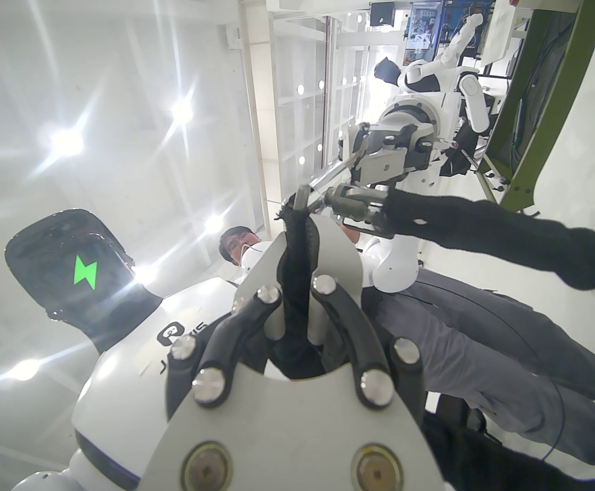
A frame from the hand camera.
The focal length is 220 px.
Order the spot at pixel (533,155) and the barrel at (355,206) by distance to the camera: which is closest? The barrel at (355,206) is in front.
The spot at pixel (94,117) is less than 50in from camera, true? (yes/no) No
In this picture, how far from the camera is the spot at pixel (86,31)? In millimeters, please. 2566mm.
